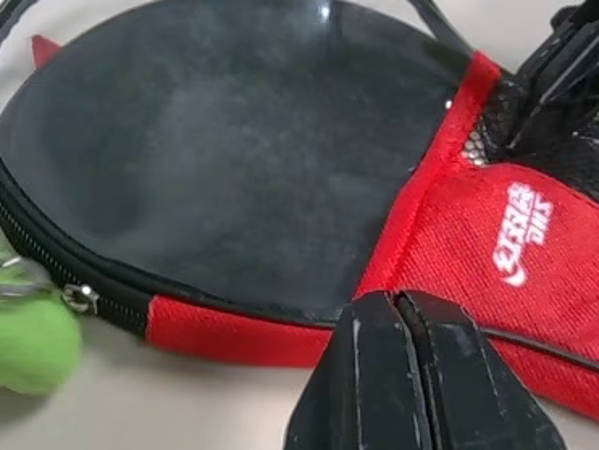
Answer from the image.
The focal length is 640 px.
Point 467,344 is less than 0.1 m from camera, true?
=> yes
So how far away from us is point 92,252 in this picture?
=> 0.18 m
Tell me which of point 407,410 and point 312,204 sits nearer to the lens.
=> point 407,410
